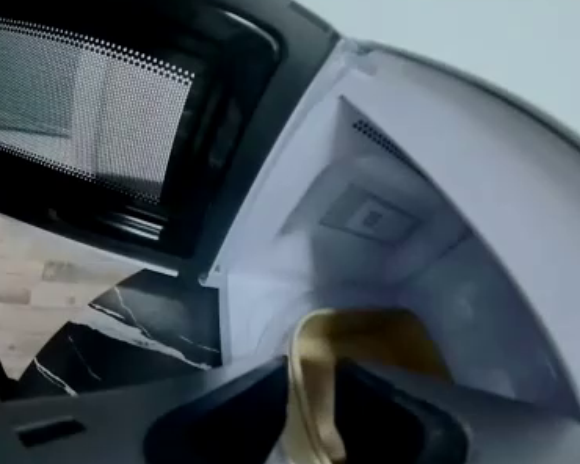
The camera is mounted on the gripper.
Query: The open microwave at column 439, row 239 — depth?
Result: 26.3 cm.
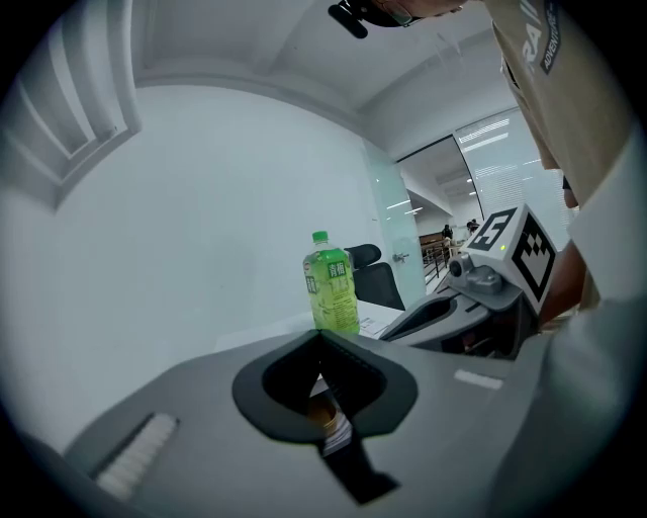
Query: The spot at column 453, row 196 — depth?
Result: 348.3 cm.
